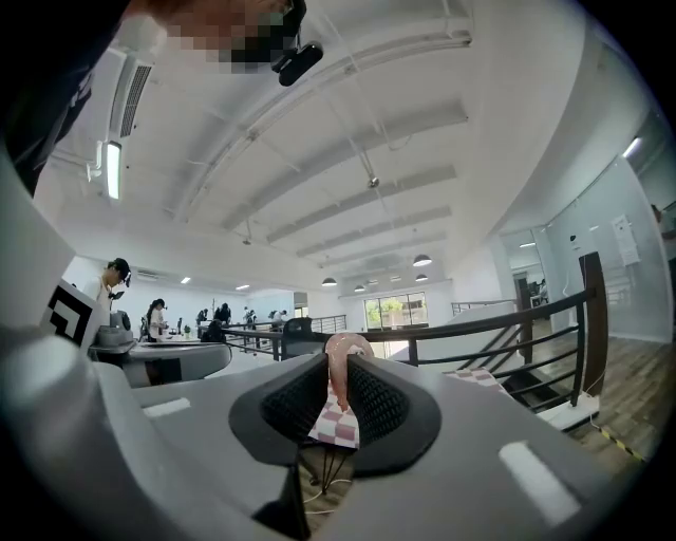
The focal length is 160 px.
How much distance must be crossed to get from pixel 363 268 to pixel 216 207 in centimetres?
542.6

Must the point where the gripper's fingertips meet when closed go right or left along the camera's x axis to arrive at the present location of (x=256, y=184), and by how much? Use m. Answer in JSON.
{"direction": "left", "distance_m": 1.566}

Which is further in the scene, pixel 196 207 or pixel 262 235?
pixel 262 235

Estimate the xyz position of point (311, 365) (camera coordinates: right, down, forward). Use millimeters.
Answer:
(-16, 52, 84)

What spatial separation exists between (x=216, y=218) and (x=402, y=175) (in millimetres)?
4376

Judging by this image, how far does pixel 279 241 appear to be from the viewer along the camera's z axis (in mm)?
5001

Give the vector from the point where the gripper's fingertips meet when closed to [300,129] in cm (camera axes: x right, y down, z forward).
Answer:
(-53.2, -208.0, 164.8)

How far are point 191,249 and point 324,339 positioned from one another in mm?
4397

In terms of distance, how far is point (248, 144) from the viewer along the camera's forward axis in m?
1.577

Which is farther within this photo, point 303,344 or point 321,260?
point 321,260

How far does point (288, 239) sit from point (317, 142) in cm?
334.6

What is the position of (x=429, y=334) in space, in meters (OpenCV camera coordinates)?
(0.590, 0.393, 0.933)

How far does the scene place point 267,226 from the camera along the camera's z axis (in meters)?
4.207

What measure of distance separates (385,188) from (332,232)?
2.191 m

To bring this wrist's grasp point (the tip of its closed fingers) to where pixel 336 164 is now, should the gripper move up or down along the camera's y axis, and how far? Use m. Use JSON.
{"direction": "up", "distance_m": 1.803}

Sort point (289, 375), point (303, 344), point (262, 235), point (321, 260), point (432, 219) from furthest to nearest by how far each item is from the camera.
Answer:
point (321, 260) → point (262, 235) → point (432, 219) → point (303, 344) → point (289, 375)

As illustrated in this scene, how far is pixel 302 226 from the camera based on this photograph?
4.199 m

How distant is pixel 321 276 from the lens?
6.506 metres

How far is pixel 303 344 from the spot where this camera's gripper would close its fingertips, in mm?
1237

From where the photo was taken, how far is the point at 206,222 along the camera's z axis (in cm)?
326.7

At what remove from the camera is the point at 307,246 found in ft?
18.658

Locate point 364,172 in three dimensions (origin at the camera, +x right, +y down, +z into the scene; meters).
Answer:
(0.493, -1.945, 2.744)

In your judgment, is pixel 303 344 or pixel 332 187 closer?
pixel 303 344

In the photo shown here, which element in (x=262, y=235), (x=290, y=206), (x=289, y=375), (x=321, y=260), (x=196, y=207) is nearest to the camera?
(x=289, y=375)

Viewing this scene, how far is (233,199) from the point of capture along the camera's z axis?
281.7 cm

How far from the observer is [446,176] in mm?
2643

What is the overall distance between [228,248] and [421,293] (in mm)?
6607
